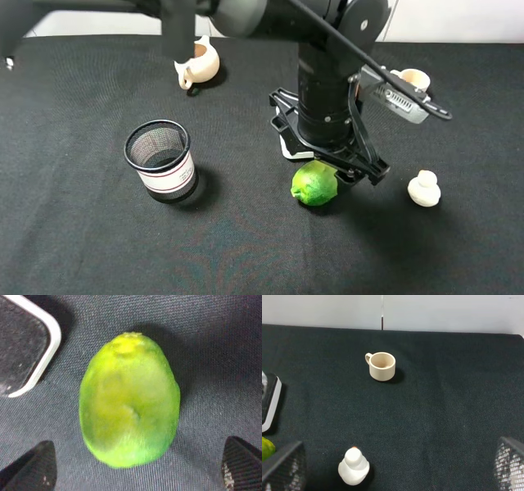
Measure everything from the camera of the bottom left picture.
pixel (x=119, y=303) vs pixel (x=131, y=407), which is further away
pixel (x=119, y=303)
Tell me the distance between the camera and pixel (x=190, y=317). (Unit: centimetres) Just the number.
16.7
Figure out whether the lime near (x=130, y=401) or pixel (x=79, y=433) is nearer the camera.
lime near (x=130, y=401)
What's the camera depth reading for pixel (x=231, y=353)? (Unit: centimetres) Just the number.
17.6
